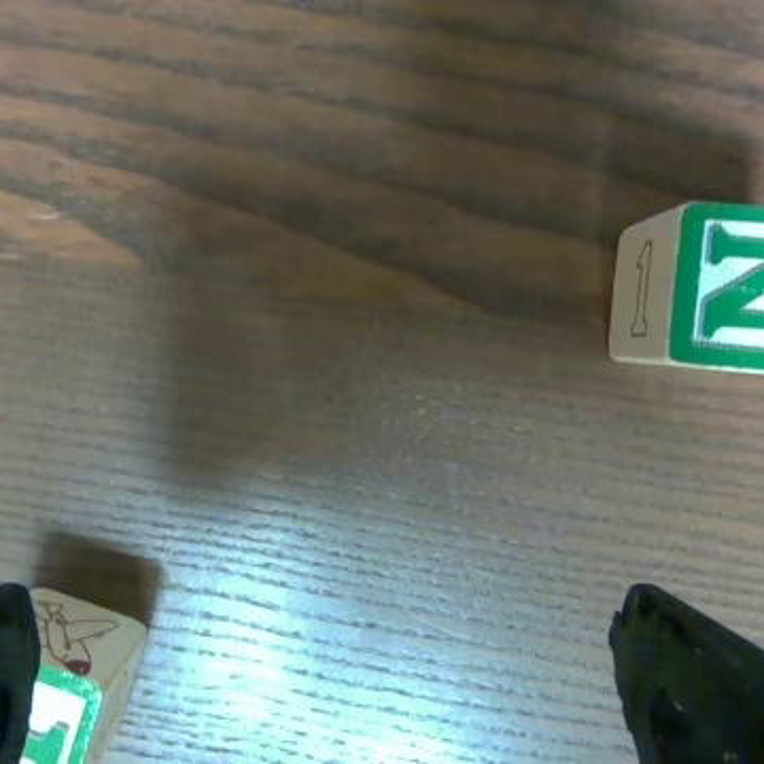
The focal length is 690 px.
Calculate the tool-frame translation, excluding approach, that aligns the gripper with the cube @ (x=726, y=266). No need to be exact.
right 7 centimetres; up 4 centimetres
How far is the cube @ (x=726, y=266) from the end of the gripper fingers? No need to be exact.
10 centimetres
